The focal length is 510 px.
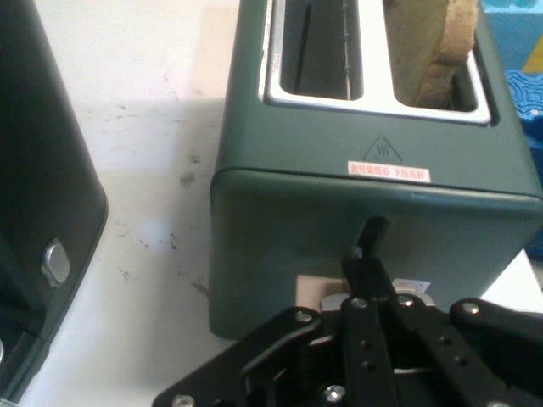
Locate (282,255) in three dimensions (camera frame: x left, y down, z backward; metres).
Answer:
(-0.004, 0.023, -0.220)

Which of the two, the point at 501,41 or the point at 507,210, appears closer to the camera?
the point at 507,210

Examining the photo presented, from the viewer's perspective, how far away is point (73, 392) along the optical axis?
0.287 metres

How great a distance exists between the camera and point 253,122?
0.653 feet

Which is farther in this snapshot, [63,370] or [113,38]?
[113,38]

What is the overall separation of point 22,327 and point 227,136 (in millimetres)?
175

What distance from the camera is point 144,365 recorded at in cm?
29.9

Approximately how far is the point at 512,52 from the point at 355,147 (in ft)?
3.503

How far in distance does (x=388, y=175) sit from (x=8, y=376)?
222 millimetres

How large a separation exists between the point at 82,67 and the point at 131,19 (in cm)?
8.2

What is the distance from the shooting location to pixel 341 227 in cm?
20.1

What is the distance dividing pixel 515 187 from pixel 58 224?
0.751 ft

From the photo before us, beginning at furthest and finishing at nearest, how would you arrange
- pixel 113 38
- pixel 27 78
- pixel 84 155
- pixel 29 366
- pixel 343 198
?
1. pixel 113 38
2. pixel 84 155
3. pixel 29 366
4. pixel 27 78
5. pixel 343 198

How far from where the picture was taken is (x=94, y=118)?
41.9cm

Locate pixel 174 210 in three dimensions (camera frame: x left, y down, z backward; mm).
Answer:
(70, 6, -369)

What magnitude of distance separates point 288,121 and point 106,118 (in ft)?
0.862

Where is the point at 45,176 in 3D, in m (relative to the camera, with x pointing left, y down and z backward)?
(0.116, -0.013, -0.266)

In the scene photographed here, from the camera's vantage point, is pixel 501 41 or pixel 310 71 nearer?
pixel 310 71

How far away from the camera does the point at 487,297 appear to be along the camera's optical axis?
1.133ft

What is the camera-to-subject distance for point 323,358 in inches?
5.32

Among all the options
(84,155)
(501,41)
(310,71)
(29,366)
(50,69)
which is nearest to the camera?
(50,69)

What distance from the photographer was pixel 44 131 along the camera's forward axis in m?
0.260

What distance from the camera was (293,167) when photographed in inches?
7.39
